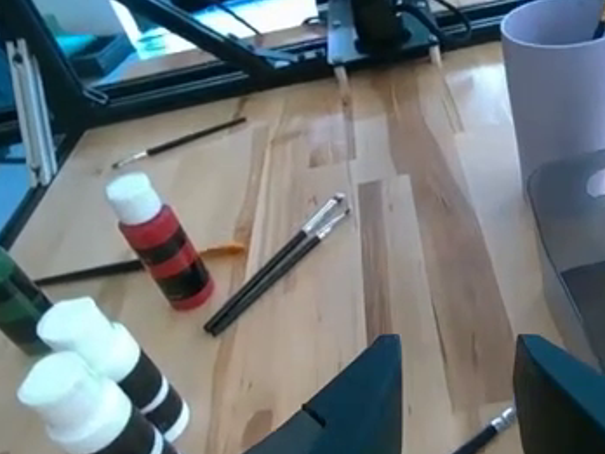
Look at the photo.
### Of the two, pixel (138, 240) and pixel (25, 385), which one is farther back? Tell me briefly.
Pixel (138, 240) is more distant.

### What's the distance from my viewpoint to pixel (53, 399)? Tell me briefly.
I'd say 0.248 meters.

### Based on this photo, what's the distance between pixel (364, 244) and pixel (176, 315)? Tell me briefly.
It comes to 0.140 meters.

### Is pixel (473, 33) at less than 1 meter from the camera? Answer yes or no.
Yes

